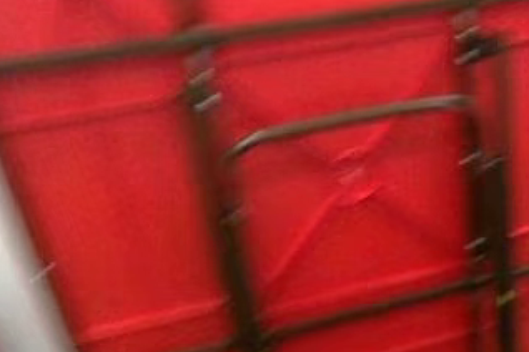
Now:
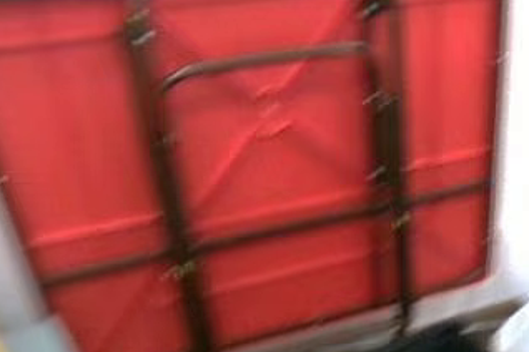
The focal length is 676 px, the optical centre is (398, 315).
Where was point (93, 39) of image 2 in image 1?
[150, 105]
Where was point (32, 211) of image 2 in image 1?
[83, 302]
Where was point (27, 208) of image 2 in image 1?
[77, 299]
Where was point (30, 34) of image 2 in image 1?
[79, 104]
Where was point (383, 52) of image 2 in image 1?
[484, 104]
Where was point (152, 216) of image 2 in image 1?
[216, 302]
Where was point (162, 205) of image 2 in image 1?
[228, 288]
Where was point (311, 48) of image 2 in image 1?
[400, 105]
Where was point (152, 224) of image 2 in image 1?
[217, 311]
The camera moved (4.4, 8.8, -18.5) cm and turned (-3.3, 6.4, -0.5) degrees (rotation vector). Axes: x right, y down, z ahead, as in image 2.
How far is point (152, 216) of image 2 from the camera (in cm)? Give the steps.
Match in image 1: (216, 302)
Lens distortion: small
With the camera's turn undone = (216, 302) rotated by (3.3, -6.4, 0.5) degrees = (132, 260)
Parallax in y = 260 - 216 = 44 px
Pixels from centre = 260 - 315 = -55 px
Depth = (focal length · move down - pixels from centre · move ahead) / parallax = (676 · 8.8 - (-55) · (-18.5)) / 44 = (5948.8 - 1017.5) / 44 = 4931.3 / 44 = 112.1 cm
